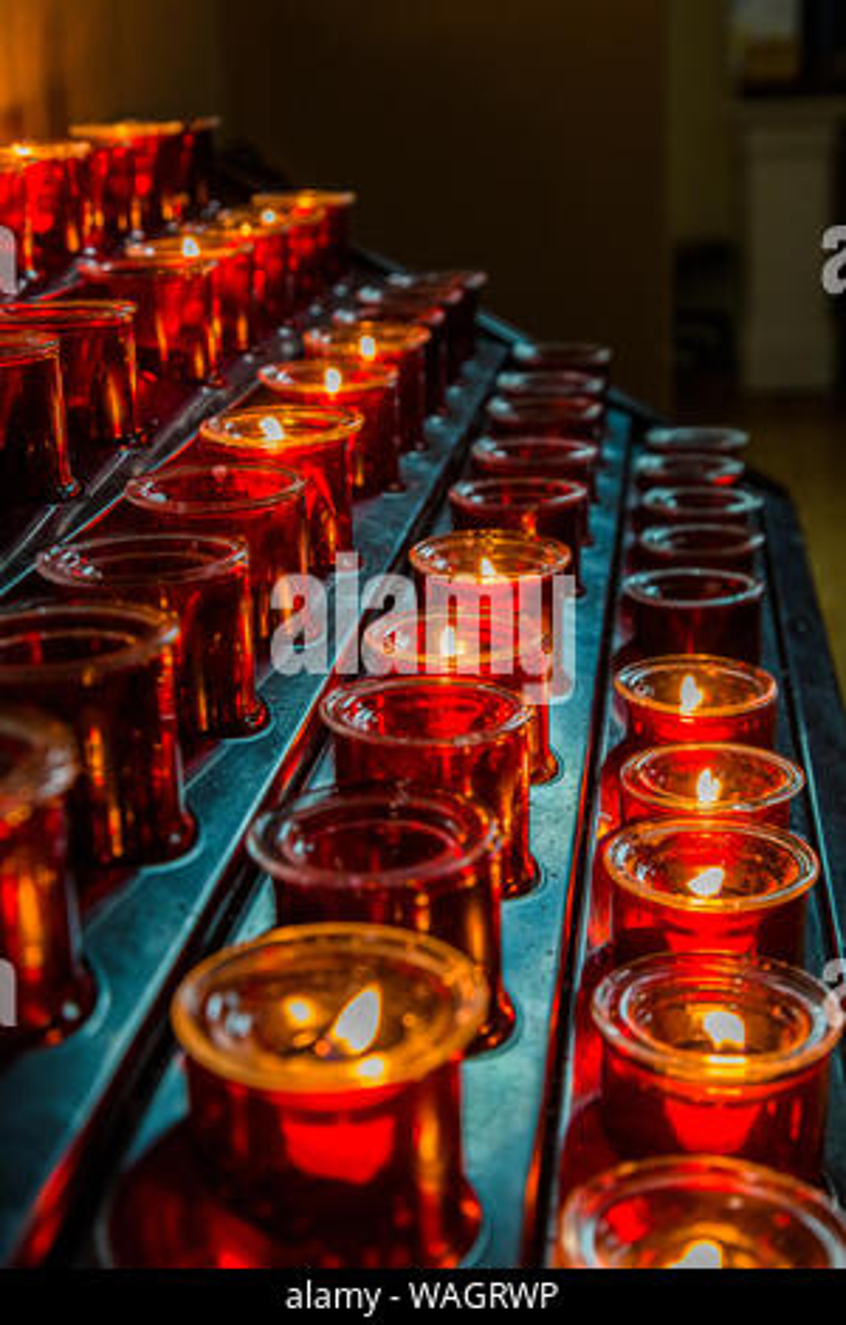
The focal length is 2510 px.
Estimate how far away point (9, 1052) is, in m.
0.538
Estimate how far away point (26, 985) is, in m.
0.539
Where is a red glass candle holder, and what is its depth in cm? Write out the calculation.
Location: (317, 1109)
Edges: (207, 1267), (424, 937)
Size in the image = √((424 − 207)² + (1267 − 937)²) = 395 px
Real size ≈ 8.1 cm
Distance from the camera = focal length × real size / size in the image = 2510 × 8.1 / 395 = 51.5 cm
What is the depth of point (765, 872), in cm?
66.4
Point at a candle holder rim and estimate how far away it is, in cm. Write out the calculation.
Location: (334, 1075)
Edges: (173, 1027), (486, 993)
Size in the image = √((486 − 173)² + (1027 − 993)²) = 315 px
Real size ≈ 6.6 cm
Distance from the camera = focal length × real size / size in the image = 2510 × 6.6 / 315 = 52.6 cm
